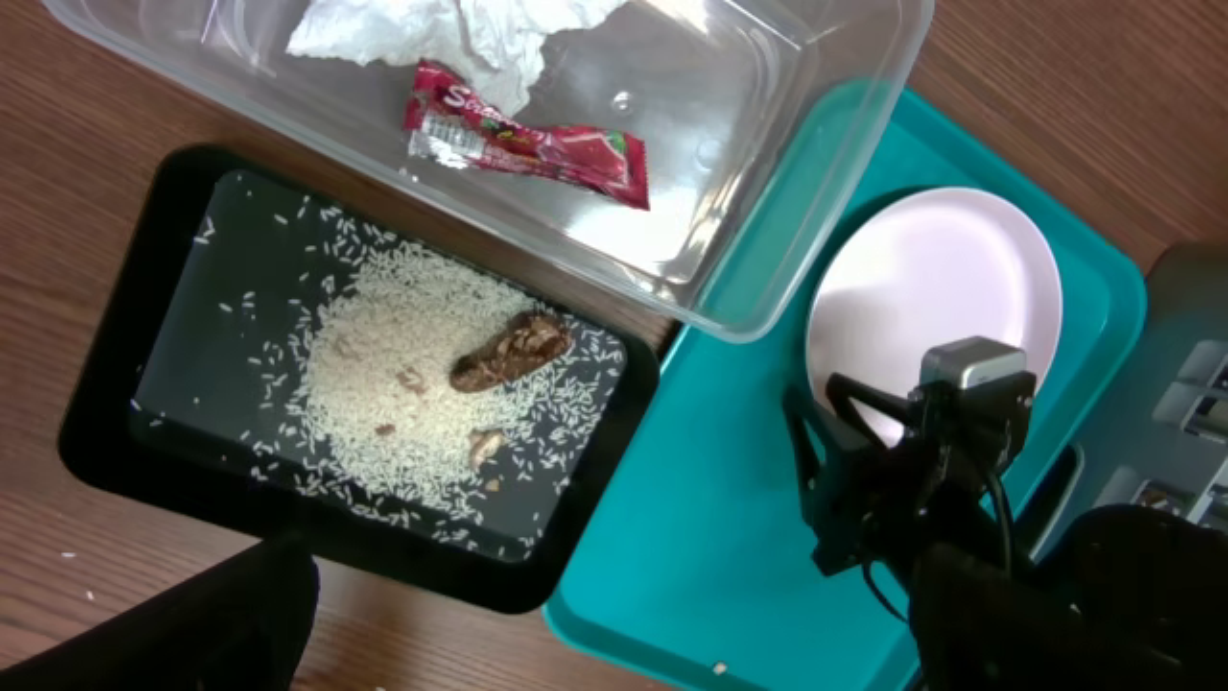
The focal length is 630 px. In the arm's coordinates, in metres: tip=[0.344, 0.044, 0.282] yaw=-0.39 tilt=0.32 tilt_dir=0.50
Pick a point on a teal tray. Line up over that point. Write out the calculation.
Teal tray: at (693, 592)
Spot straight below the gripper: (515, 304)
Offset right in the picture ~ 0.119 m
Offset up in the picture ~ -0.205 m
Picture right, in the arm's axes = (cos(yaw), sin(yaw)) = (cos(-0.39), sin(-0.39)) = (0.925, -0.380)
Picture up, in the arm's axes = (-sin(yaw), cos(yaw)) = (0.380, 0.925)
Move = offset right * picture right + offset up * picture up = 0.119 * (0.925, -0.380) + (-0.205) * (0.380, 0.925) = (0.032, -0.235) m
Target = tip + move = (0.344, 0.044) + (0.032, -0.235) = (0.376, -0.191) m
Length of the move = sqrt(0.032**2 + (-0.235)**2) = 0.237 m
Lined up before moving (within 0.02 m)? 0.237 >= 0.02, so no
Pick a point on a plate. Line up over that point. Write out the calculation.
Plate: at (941, 277)
Spot straight below the gripper: (515, 304)
Offset right in the picture ~ 0.277 m
Offset up in the picture ~ 0.015 m
Picture right, in the arm's axes = (cos(yaw), sin(yaw)) = (cos(-0.39), sin(-0.39)) = (0.925, -0.380)
Picture up, in the arm's axes = (-sin(yaw), cos(yaw)) = (0.380, 0.925)
Move = offset right * picture right + offset up * picture up = 0.277 * (0.925, -0.380) + 0.015 * (0.380, 0.925) = (0.262, -0.091) m
Target = tip + move = (0.344, 0.044) + (0.262, -0.091) = (0.606, -0.047) m
Length of the move = sqrt(0.262**2 + (-0.091)**2) = 0.277 m
Lined up before moving (within 0.02 m)? 0.277 >= 0.02, so no
